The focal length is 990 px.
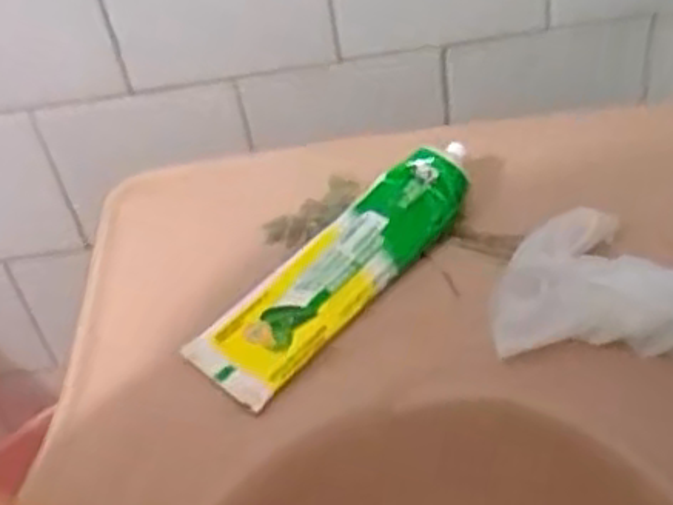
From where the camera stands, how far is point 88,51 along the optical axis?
679 mm

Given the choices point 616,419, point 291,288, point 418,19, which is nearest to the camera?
point 616,419

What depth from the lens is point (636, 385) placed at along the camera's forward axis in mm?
494

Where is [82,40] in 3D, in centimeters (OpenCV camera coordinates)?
(-17.5, -14.6, 67.4)

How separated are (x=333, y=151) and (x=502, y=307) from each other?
0.172 m

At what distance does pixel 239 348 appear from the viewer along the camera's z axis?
0.520 metres

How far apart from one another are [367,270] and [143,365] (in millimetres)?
128

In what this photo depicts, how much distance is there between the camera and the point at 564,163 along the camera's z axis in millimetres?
601

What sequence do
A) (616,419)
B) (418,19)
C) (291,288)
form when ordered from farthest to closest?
1. (418,19)
2. (291,288)
3. (616,419)

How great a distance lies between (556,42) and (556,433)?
1.058 ft

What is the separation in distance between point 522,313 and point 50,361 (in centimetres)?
50.7

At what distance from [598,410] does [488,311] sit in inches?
2.84

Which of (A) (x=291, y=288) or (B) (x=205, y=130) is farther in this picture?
(B) (x=205, y=130)

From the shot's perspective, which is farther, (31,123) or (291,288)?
(31,123)

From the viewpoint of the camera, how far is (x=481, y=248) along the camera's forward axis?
1.837 ft

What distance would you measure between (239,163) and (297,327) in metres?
0.153

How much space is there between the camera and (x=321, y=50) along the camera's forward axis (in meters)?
0.695

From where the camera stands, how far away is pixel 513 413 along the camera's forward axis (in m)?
0.497

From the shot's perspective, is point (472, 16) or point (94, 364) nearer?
point (94, 364)

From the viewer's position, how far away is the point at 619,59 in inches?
28.02

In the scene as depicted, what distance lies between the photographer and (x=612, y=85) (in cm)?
71.4

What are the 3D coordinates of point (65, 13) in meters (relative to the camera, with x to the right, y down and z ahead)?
(-0.182, -0.161, 0.657)

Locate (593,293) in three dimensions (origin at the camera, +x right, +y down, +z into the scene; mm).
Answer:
(131, 20, 509)
